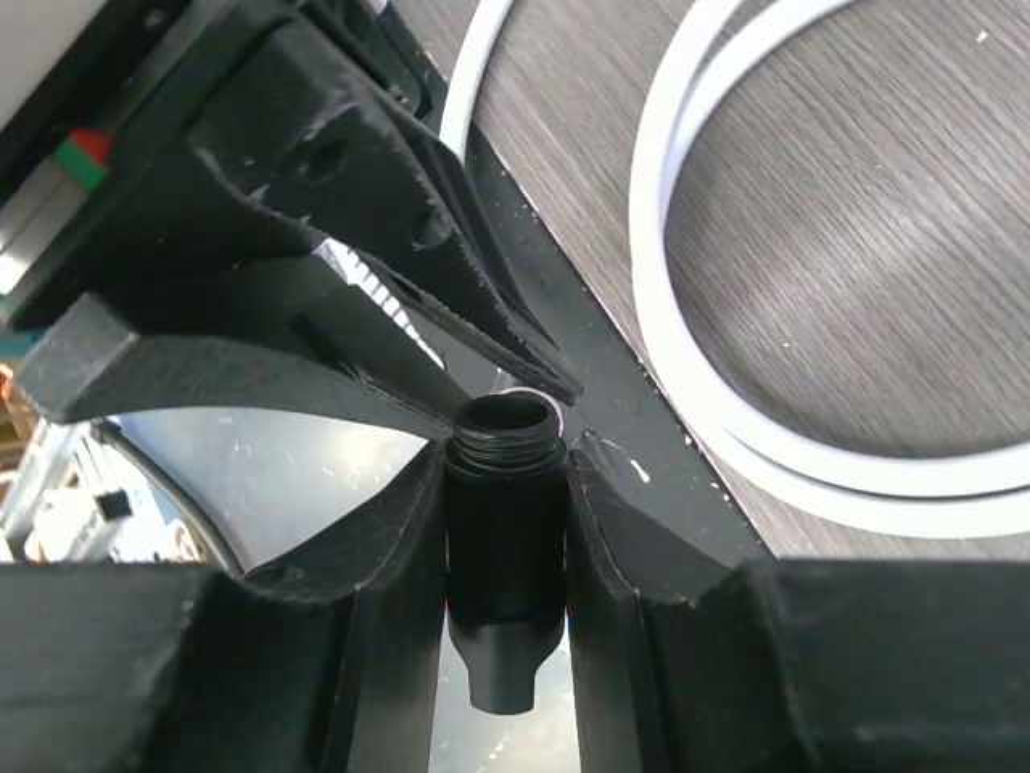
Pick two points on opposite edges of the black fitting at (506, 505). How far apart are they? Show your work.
True size ≈ 6.6 cm
Edge pixels: (505, 392), (510, 714)
Size in pixels = √((510 - 505)² + (714 - 392)²) = 322 px
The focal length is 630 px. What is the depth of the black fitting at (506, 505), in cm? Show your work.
Depth = focal length × true size / size in pixels = 630 × 6.6 / 322 = 12.9 cm
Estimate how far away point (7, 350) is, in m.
0.09
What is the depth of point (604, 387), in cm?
31.1
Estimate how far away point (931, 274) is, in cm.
23.2
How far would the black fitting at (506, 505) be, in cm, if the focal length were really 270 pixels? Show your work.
Depth = focal length × true size / size in pixels = 270 × 6.6 / 322 = 5.5 cm
